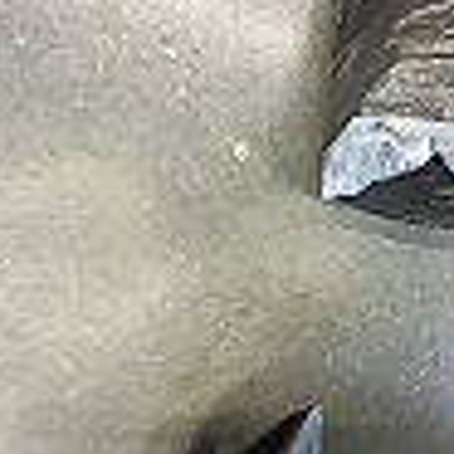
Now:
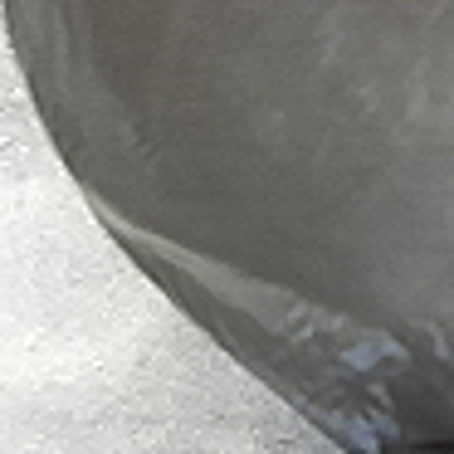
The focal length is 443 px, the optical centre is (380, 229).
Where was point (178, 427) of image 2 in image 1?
[234, 273]
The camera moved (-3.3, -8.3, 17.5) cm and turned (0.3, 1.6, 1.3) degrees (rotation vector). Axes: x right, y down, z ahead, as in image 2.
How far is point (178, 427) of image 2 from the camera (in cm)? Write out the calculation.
Match in image 1: (234, 273)
Lens distortion: small
With the camera's turn undone = (234, 273) rotated by (-0.3, -1.6, -1.3) degrees = (221, 279)
Parallax in y = 279 − 427 = -148 px
Pixels from centre = 279 − 229 = 50 px
Depth = (focal length × move down − pixels from centre × move ahead) ÷ parallax = (443 × (-8.3) − 50 × 17.5) ÷ (-148) = (-3676.9 − 875) ÷ (-148) = -4551.9 ÷ (-148) = 30.8 cm
